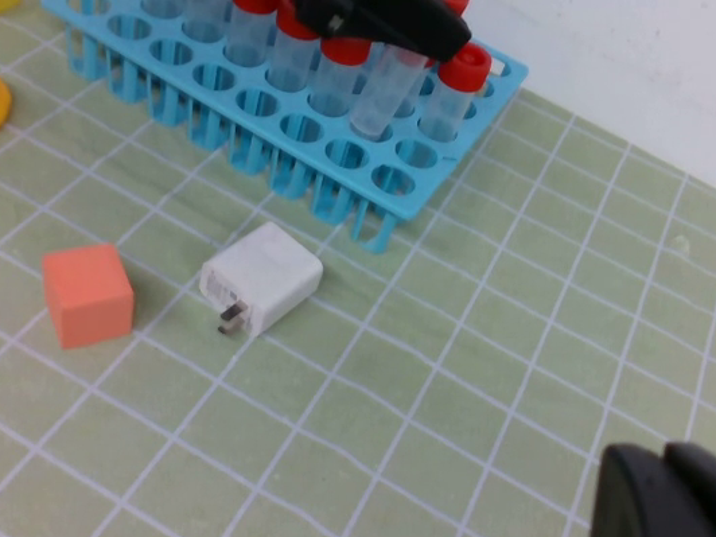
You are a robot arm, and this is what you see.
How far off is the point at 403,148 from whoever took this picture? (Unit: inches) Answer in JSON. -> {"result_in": 19.8}
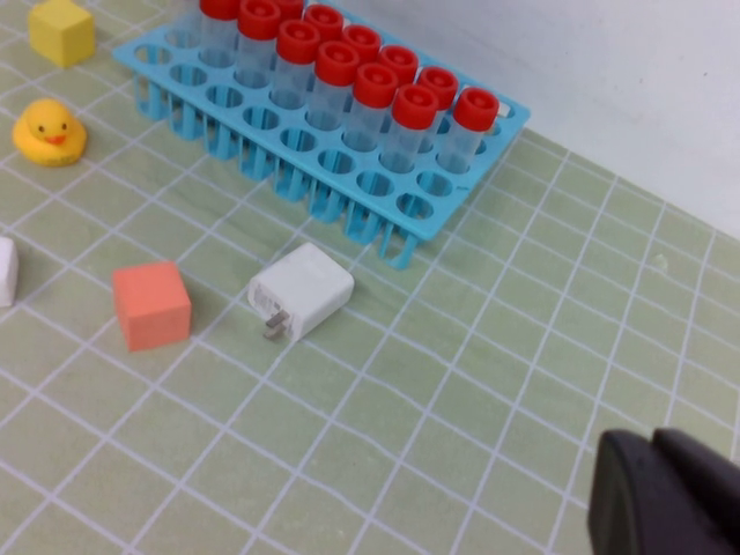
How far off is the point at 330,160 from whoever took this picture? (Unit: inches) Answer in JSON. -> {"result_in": 19.5}
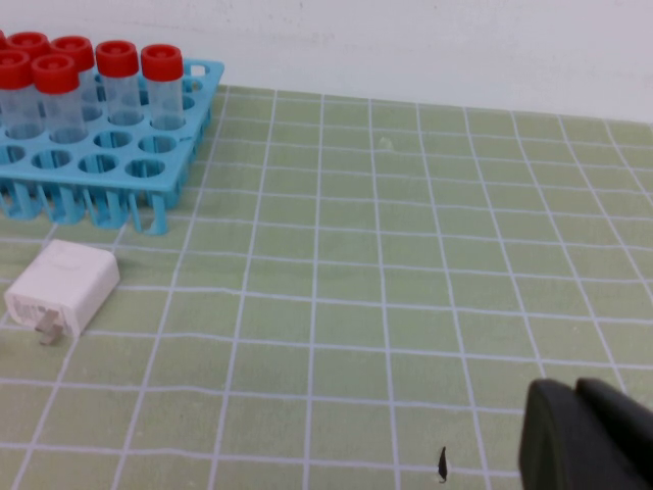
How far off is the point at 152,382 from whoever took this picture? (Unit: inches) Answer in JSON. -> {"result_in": 14.0}
